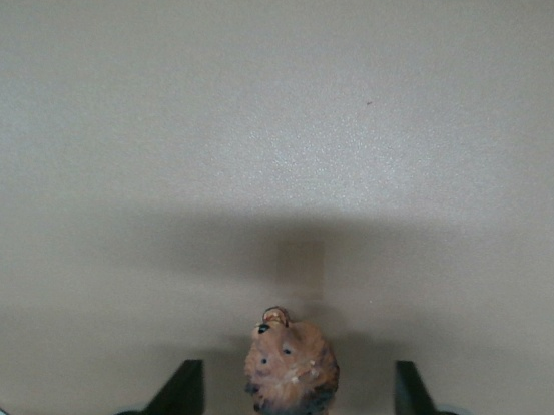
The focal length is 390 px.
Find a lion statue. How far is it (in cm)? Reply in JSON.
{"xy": [291, 372], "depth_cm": 12.5}
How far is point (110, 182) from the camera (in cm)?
18.8
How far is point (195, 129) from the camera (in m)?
0.19
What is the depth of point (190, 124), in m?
0.19
